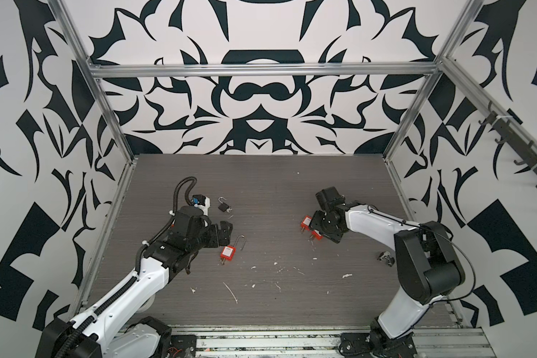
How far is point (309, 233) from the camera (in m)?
0.98
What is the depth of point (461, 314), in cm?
86.1
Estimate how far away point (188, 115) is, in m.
1.13
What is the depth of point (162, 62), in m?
0.95
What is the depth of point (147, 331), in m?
0.63
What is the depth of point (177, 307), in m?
0.83
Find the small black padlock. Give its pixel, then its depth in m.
(223, 206), 1.066 m
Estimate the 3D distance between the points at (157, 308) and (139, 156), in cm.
70.3
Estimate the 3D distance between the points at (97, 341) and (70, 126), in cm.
71.4
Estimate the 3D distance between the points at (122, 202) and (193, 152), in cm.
37.4
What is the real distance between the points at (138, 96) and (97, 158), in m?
0.28
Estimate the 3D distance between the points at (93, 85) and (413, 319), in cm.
118.6
